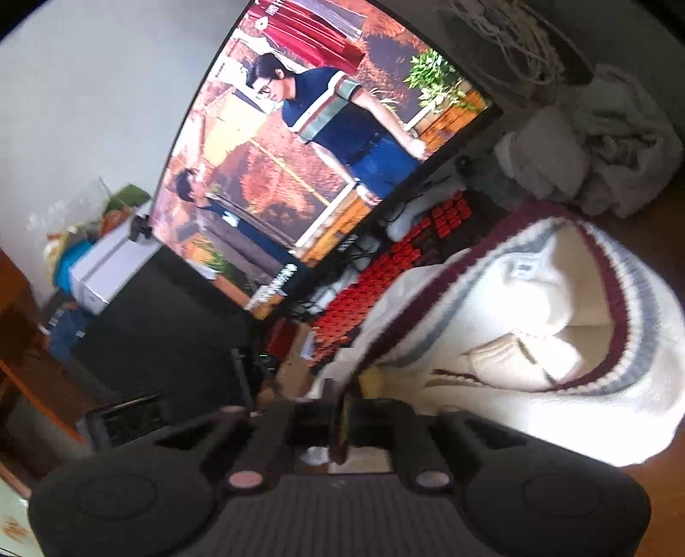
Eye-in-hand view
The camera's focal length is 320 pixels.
Query: Now determine: the point at (384, 438) or the point at (575, 85), which is farther from the camera?
Result: the point at (575, 85)
Query: Now determine: the point at (245, 300) or the point at (96, 428), which is farther from the camera?
Result: the point at (245, 300)
Query: Now determine: the point at (367, 303) or the point at (305, 102), which is farther from the camera?
Result: the point at (367, 303)
Query: Tell me if the point at (241, 59) is beyond 13 cm from the camera. Answer yes or no.
Result: yes
Query: How much is the distance from the point at (245, 300) to the point at (305, 102) in centimeters?
Result: 38.7 cm
